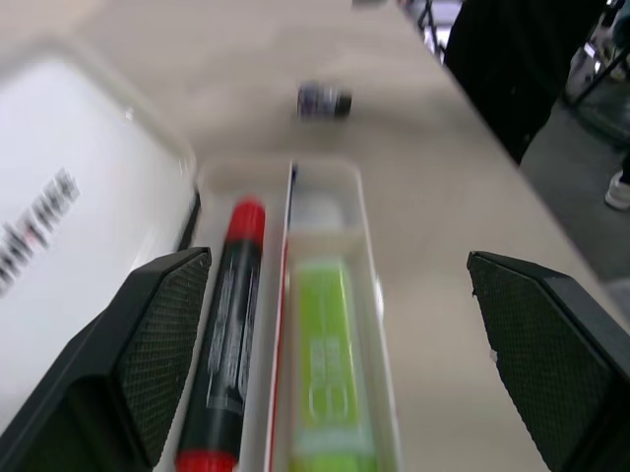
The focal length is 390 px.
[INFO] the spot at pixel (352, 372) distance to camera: 0.140 m
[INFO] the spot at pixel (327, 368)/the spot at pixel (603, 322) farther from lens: The spot at pixel (327, 368)
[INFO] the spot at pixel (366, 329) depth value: 0.165 m
